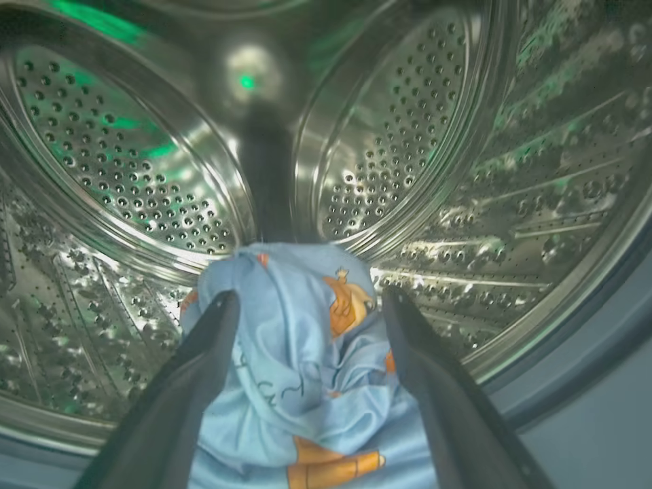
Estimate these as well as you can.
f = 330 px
(1) Let me know the depth of the surface at (x=87, y=88). Use millimetres.
Solution: 315
(2) distance camera the light blue bear-print clothes at (x=293, y=354)
Use millimetres.
Solution: 130
(3) Distance of the surface at (x=171, y=207) from the lens, in millimetres?
Solution: 368
(4) How far is the light blue bear-print clothes at (x=293, y=354) located from the surface at (x=437, y=411), in millimetres?
Solution: 72
(5) From the camera's point of view, which is nearer: the surface at (x=30, y=419) or the surface at (x=134, y=424)?
Solution: surface at (x=134, y=424)
